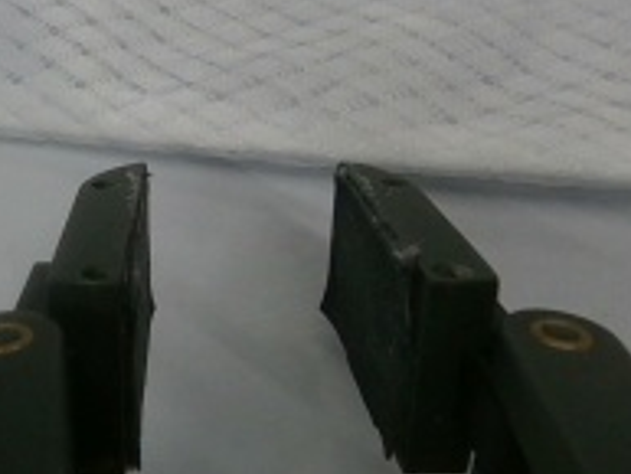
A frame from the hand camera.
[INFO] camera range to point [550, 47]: 17 cm
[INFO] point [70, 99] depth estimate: 17 cm
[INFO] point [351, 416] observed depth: 14 cm
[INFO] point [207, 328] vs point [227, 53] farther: point [227, 53]
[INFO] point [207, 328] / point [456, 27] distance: 9 cm
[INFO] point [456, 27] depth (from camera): 18 cm
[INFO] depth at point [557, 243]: 16 cm
